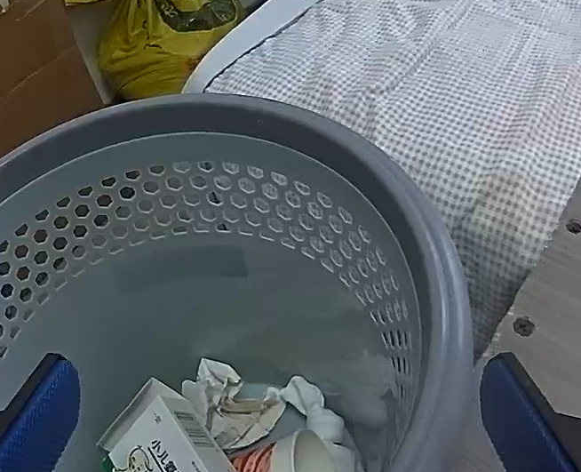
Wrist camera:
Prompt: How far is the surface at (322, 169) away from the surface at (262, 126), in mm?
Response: 38 millimeters

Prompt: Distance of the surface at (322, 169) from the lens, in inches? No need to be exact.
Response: 10 inches

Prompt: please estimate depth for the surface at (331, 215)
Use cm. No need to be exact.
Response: 27 centimeters

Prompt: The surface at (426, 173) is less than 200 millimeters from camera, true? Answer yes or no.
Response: No

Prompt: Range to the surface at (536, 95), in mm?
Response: 409 millimeters

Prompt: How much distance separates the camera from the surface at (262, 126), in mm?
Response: 262 millimeters

